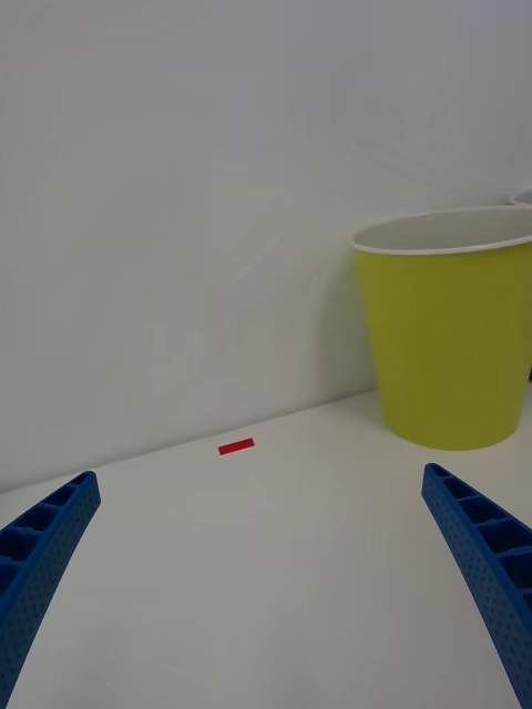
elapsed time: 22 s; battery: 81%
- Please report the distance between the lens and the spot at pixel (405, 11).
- Approximately 45.7 centimeters.
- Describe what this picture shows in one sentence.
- Two blue gripper fingers reach over a white surface with a small red strip and a yellow-green cup-like container near a pale wall.
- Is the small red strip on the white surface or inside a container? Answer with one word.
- Surface
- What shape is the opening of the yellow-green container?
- The opening is round.
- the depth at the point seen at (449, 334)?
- Approximately 41.8 centimeters.
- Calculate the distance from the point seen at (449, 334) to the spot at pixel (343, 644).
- Approximately 28.1 centimeters.
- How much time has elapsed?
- The elapsed time is 22 seconds.
